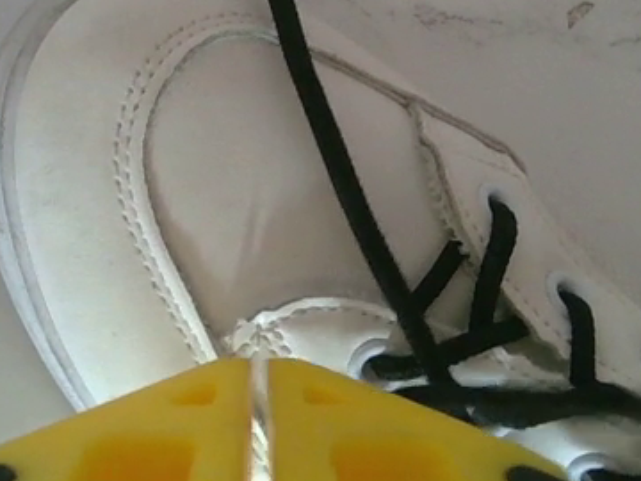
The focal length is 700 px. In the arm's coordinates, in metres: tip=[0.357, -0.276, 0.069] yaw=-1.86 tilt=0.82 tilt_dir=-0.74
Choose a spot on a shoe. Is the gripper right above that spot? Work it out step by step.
Shoe: pixel (186, 207)
Where the gripper would land: (147, 368)
Offset right in the image ≈ -0.007 m (measured parallel to the ground, though from here the point appears right of the landing spot)
Offset up in the image ≈ 0.027 m
Image right, in the arm's axes = (cos(yaw), sin(yaw)) = (cos(-1.86), sin(-1.86)) = (-0.285, -0.958)
Image up, in the arm's axes = (-sin(yaw), cos(yaw)) = (0.958, -0.285)
Move = offset right * image right + offset up * image up = -0.007 * (-0.285, -0.958) + 0.027 * (0.958, -0.285) = (0.028, -0.001) m
New position = tip + move = (0.357, -0.276) + (0.028, -0.001) = (0.385, -0.277) m
Length of the move = sqrt(0.028^2 + (-0.001)^2) = 0.028 m
Lined up (within 0.02 m)? 0.028 >= 0.02, so no
